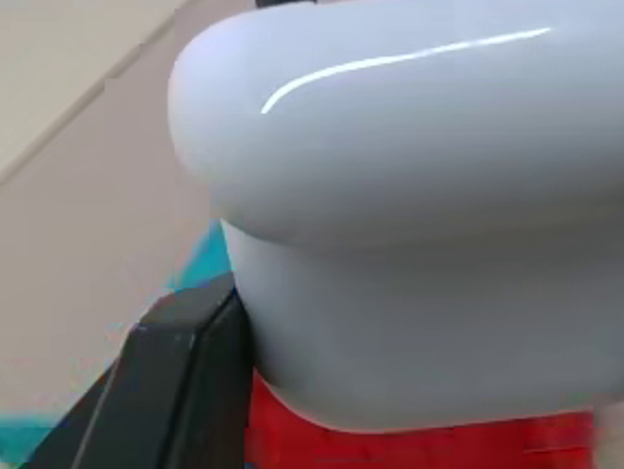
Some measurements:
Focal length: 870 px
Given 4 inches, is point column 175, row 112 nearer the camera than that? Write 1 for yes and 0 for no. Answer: 1
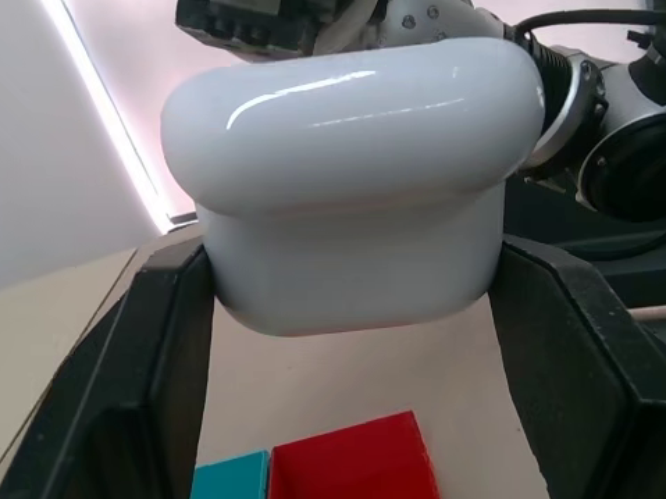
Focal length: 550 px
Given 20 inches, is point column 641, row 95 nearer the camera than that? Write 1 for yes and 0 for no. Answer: 1
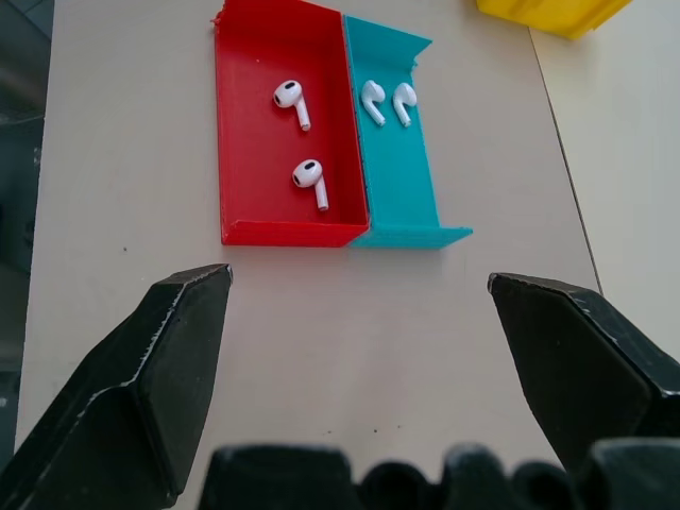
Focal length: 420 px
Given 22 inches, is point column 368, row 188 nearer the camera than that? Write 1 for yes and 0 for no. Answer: 1
